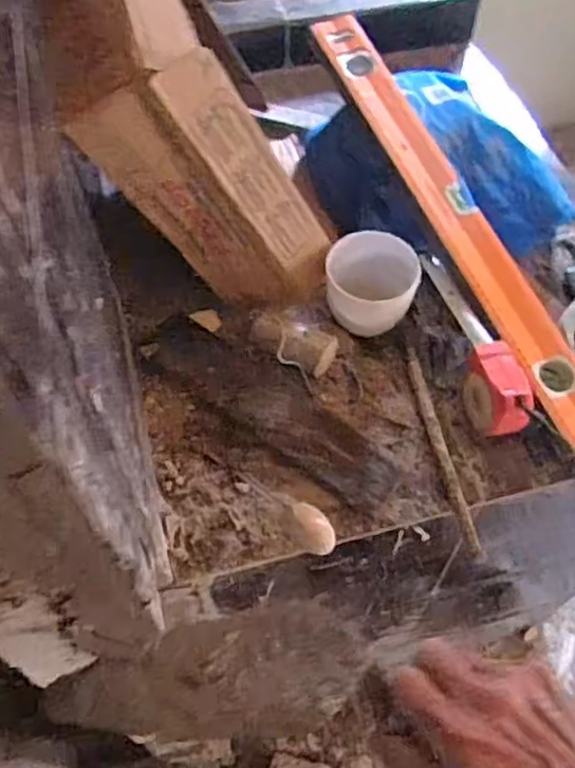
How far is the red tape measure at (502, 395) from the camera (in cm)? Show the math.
Opposite edges: (498, 341), (498, 436)
Actual size ≈ 9.3 cm
Size in pixels = 436 - 341 = 95 px
Focal length ≈ 710 px
Distance = focal length * actual size / size in pixels = 710 * 9.3 / 95 = 69.5 cm
